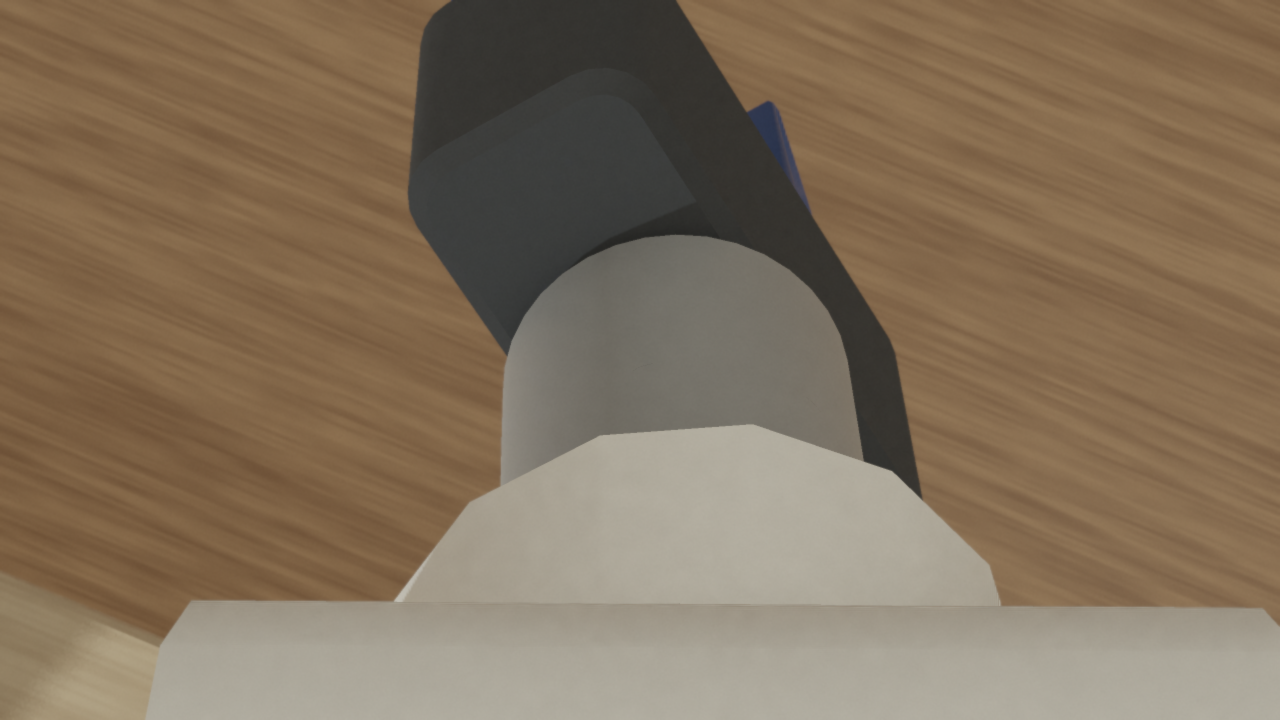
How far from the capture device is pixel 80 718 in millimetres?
856

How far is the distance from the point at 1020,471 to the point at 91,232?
43.2 cm

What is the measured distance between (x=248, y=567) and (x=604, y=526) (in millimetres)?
1184

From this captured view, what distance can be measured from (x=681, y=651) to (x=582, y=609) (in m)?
0.021

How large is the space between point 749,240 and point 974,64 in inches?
43.75

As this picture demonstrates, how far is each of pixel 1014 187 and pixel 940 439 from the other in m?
0.119

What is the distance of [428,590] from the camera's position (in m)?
0.380

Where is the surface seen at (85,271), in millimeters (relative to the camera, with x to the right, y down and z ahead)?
(-250, -40, 1547)

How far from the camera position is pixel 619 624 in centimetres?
33.0

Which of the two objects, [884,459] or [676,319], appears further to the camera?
[884,459]

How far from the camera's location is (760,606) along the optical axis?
34.0cm

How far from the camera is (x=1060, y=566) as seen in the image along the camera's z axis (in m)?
1.531

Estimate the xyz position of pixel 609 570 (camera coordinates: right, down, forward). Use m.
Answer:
(-0.003, 0.022, 0.355)

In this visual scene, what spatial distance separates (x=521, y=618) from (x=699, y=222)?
0.433 feet

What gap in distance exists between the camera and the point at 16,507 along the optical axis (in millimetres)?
1535

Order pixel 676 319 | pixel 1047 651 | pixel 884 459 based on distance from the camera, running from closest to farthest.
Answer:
pixel 1047 651, pixel 676 319, pixel 884 459

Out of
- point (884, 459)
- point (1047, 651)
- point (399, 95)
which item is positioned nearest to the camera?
point (1047, 651)

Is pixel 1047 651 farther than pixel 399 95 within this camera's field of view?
No

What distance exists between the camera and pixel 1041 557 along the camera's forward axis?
1532mm

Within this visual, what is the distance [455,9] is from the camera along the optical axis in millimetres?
493

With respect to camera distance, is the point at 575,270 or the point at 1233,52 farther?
the point at 1233,52

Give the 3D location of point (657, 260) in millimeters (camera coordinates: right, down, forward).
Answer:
(2, -13, 447)

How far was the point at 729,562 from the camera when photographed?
0.354 meters
